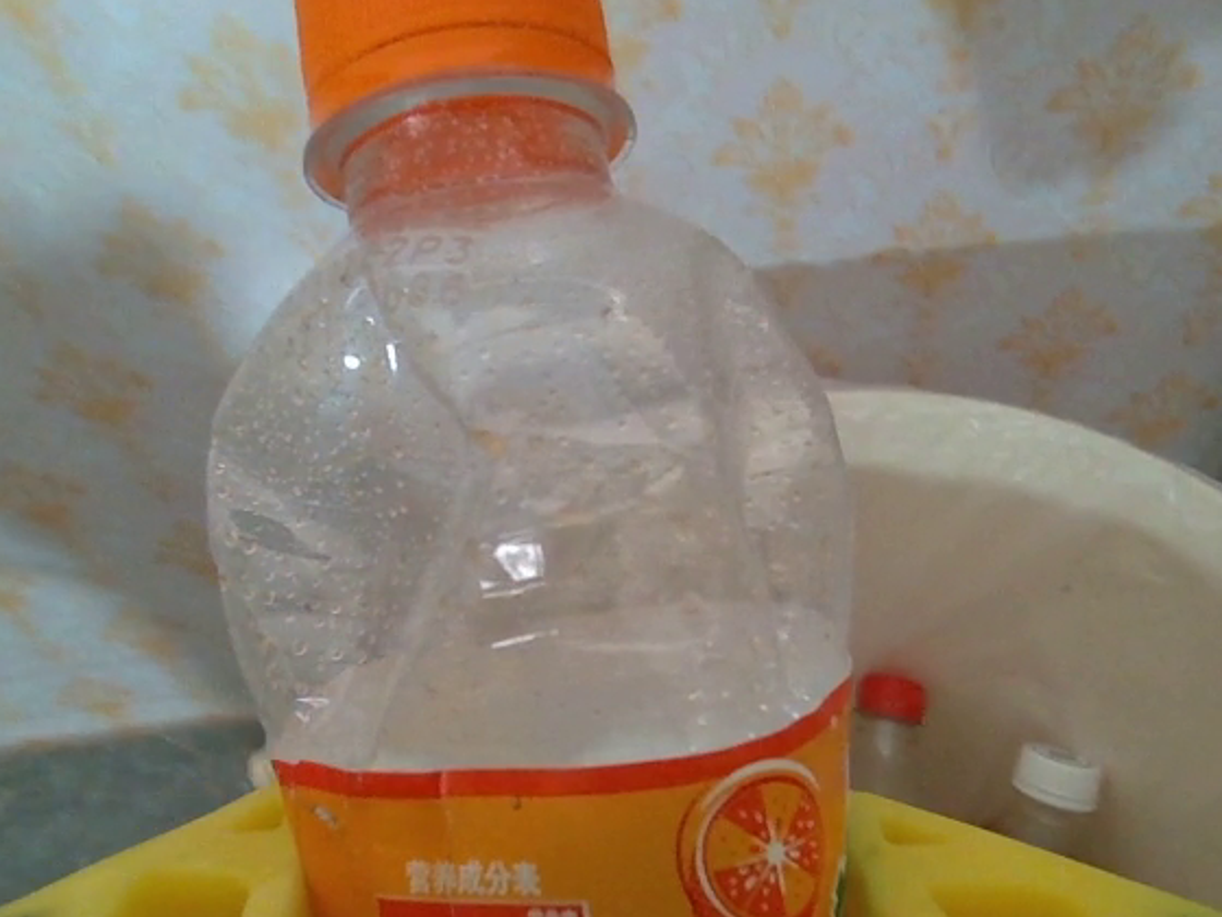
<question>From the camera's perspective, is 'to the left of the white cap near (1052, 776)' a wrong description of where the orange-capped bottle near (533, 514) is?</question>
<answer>no</answer>
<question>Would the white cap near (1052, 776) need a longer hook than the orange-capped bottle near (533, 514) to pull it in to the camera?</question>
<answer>yes</answer>
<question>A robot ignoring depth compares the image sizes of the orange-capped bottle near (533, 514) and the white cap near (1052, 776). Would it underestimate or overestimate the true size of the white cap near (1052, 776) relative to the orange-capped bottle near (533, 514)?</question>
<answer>underestimate</answer>
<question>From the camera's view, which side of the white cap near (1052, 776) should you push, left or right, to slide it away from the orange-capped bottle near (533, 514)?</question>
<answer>left</answer>
